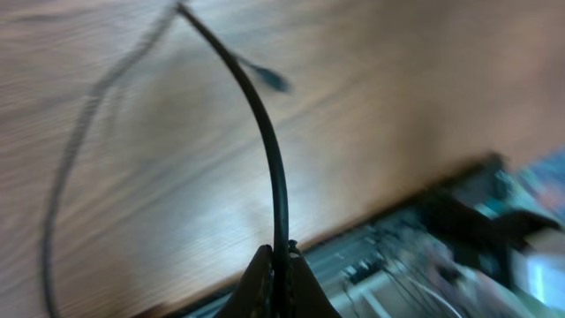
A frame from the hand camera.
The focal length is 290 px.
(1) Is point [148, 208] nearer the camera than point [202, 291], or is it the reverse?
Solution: point [148, 208]
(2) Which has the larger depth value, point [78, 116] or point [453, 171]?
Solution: point [453, 171]
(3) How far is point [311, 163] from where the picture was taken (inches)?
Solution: 15 inches
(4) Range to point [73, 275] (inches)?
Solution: 13 inches
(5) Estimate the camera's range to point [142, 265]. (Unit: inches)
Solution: 14 inches
